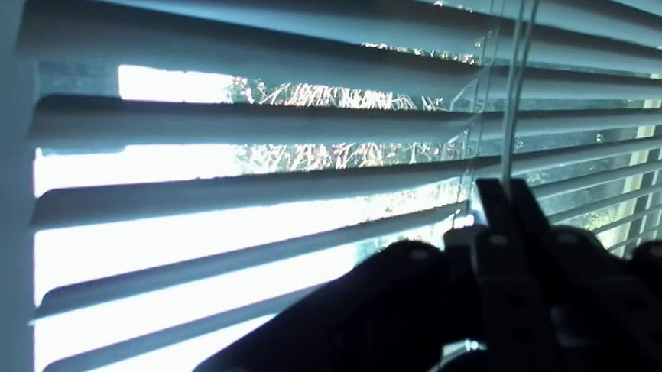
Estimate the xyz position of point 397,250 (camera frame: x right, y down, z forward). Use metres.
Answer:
(0.015, 0.014, 0.121)

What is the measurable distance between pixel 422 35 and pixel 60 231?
0.512 feet

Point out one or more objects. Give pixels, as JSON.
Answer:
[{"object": "strings", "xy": [522, 46]}]

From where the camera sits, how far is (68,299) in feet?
0.661

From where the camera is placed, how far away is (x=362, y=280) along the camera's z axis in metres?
0.111

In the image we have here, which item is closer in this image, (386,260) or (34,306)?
(386,260)

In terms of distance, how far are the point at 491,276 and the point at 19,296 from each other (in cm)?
15.7

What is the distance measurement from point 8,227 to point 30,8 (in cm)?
6.6

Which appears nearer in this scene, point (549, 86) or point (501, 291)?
point (501, 291)

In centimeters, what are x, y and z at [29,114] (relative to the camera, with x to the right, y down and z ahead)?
(-8.6, -2.1, 17.2)

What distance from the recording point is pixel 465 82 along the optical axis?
267 mm

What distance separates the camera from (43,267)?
0.643 feet

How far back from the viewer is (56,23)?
166 mm

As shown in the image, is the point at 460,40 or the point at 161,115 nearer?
the point at 161,115

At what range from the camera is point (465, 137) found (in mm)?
283

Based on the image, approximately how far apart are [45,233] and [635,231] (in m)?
0.462

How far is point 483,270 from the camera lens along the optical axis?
108 millimetres

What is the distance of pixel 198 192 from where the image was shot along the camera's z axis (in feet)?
0.686
